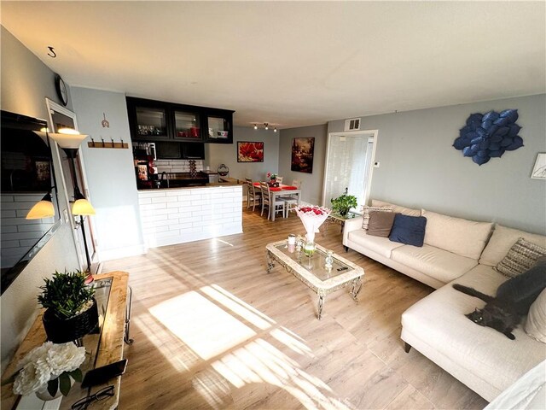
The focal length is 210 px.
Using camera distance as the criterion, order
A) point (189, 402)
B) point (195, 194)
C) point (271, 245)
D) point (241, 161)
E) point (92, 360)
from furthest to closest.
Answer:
point (241, 161)
point (195, 194)
point (271, 245)
point (189, 402)
point (92, 360)

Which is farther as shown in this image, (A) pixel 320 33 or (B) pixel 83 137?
(B) pixel 83 137

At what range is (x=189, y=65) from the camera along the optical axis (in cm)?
188

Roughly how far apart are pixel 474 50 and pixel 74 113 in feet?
13.4

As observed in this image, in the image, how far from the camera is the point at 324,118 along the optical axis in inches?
181

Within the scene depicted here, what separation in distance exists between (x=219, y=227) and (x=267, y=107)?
7.84 ft

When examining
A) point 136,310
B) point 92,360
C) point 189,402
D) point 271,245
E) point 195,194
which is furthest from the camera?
point 195,194

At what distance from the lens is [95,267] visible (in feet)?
8.64

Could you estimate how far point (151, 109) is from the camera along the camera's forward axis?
333 centimetres

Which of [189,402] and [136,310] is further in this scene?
[136,310]

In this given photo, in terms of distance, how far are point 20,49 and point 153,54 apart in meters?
0.87

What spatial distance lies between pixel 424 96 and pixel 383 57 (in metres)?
1.50

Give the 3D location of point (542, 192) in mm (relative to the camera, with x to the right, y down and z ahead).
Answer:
(3041, -140, 2361)

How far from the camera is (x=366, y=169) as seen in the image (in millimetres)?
6051

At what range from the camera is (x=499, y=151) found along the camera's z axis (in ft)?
8.54

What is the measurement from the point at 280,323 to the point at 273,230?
253cm

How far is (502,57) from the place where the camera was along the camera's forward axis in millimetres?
1555

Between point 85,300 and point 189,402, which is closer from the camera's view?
point 85,300

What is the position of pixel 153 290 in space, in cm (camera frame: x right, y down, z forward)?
(-144, 103, 252)

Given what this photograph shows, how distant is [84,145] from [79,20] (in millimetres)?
2082

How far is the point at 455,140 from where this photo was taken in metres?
2.97

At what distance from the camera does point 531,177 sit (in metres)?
2.42

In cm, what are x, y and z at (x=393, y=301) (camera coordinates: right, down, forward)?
(141, 112, 244)
